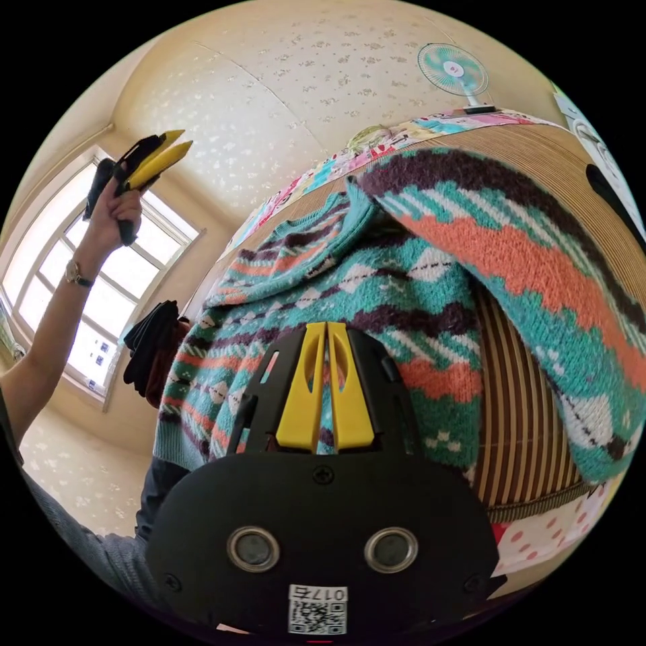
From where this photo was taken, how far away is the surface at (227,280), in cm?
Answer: It's 42.6cm away.
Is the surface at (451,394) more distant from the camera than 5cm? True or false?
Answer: True
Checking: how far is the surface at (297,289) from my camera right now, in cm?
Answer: The surface at (297,289) sits about 26.1cm away.
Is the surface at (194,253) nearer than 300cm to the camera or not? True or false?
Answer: True
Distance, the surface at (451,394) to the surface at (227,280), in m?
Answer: 0.483m
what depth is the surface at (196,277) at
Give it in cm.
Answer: Depth: 153.3cm.
